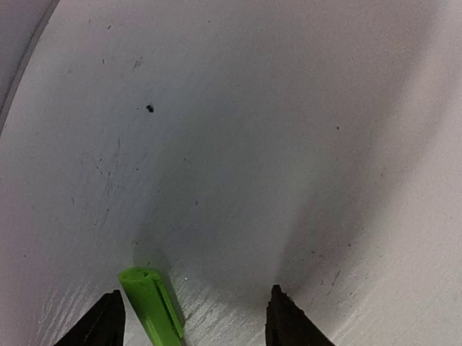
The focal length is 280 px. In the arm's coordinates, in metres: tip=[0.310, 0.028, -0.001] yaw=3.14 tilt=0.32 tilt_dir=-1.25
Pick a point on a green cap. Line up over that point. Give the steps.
Green cap: at (151, 310)
Going straight down, the gripper lands at: (200, 293)
Error right in the image ≈ -0.018 m
Error up in the image ≈ -0.003 m
Image right, in the arm's axes = (cos(yaw), sin(yaw)) = (cos(3.14), sin(3.14)) = (-1.000, 0.002)
Image up, in the arm's axes = (-sin(yaw), cos(yaw)) = (-0.002, -1.000)
Move = error right * image right + error up * image up = -0.018 * (-1.000, 0.002) + (-0.003) * (-0.002, -1.000) = (0.018, 0.003) m
Target = tip + move = (0.310, 0.028) + (0.018, 0.003) = (0.328, 0.031) m
Length of the move = sqrt(0.018^2 + 0.003^2) = 0.018 m
Lined up before moving (within 0.02 m)? 0.018 < 0.02, so yes
